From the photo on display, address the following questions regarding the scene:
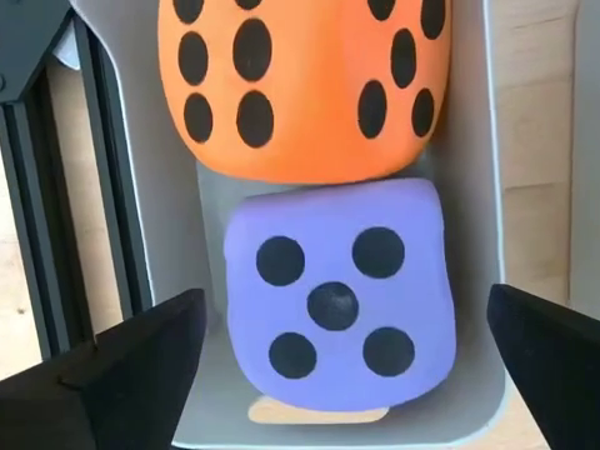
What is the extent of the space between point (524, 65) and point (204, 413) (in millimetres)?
201

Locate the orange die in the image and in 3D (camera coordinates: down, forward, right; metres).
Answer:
(294, 81), at (-0.038, 0.109, -0.001)

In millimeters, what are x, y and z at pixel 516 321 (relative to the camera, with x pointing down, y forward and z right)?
(22, 91, 50)

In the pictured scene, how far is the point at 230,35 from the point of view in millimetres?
113

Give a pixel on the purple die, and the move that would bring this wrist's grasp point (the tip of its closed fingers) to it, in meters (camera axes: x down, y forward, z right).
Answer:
[335, 291], offset (0.001, 0.019, -0.001)

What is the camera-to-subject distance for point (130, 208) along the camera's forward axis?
0.674 feet

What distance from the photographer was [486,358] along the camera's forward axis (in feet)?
0.434

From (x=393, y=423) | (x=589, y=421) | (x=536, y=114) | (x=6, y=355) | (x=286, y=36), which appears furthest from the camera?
(x=6, y=355)

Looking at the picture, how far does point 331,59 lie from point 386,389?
4.03 inches

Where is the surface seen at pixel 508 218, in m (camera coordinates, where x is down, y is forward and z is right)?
(-0.003, 0.191, 0.100)

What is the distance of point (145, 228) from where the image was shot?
0.539 feet

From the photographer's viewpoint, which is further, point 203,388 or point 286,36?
point 203,388

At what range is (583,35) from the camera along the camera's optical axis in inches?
6.69

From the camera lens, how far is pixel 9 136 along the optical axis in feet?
0.685

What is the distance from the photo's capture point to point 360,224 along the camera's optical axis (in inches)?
4.84

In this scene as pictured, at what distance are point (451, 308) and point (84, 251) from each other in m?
0.196

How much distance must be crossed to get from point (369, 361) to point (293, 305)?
0.100 ft

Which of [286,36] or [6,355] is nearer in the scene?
[286,36]

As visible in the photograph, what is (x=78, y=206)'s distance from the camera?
22.4 cm
